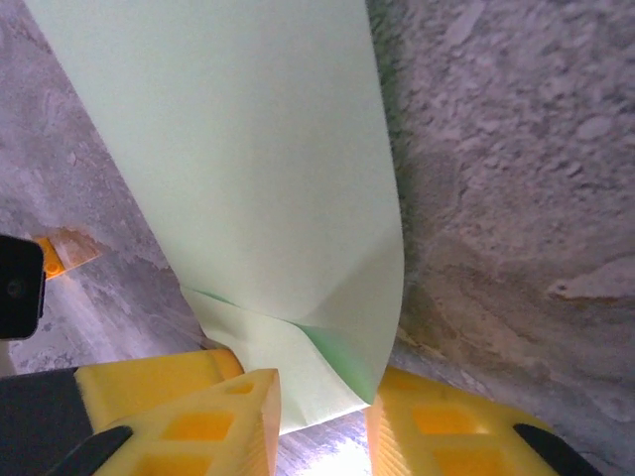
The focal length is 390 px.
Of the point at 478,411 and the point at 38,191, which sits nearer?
the point at 478,411

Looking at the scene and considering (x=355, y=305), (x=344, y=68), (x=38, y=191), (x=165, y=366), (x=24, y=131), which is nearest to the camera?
(x=344, y=68)

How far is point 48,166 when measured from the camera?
0.704 feet

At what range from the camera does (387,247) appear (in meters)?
0.07

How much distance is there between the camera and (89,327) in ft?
1.23

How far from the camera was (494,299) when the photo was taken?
0.07 metres

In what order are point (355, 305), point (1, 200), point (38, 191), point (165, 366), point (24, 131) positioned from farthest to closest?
point (1, 200) > point (38, 191) > point (24, 131) > point (165, 366) > point (355, 305)

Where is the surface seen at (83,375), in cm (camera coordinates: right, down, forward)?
(-6.7, 3.9, 10.9)

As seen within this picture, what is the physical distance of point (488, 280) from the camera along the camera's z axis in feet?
0.21

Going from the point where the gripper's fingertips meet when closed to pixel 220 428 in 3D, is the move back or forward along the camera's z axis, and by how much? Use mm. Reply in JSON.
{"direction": "back", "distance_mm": 22}

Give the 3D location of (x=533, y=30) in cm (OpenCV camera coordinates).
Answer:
(2.5, -2.5, 4.5)

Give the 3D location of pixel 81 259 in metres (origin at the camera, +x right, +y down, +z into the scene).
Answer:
(-0.162, 0.014, 0.262)

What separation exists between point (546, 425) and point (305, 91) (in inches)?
2.71

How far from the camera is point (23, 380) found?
109mm

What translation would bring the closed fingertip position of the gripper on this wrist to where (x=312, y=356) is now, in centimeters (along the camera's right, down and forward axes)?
(-0.3, -0.4, 0.9)

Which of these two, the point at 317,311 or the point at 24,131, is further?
the point at 24,131

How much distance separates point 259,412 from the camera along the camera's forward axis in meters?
0.07

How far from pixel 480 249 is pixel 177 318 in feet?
0.51

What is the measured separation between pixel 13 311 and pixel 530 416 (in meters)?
0.19

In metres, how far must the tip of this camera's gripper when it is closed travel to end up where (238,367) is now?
0.06

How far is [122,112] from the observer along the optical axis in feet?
0.34

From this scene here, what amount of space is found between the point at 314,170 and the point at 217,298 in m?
0.07

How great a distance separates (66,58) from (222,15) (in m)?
0.07

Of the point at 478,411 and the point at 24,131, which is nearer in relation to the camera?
the point at 478,411

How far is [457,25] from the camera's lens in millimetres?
50

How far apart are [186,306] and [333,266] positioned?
10.5 cm

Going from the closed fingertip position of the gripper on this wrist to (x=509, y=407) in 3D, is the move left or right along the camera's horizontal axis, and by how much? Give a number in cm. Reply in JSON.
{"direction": "right", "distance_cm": 3.3}
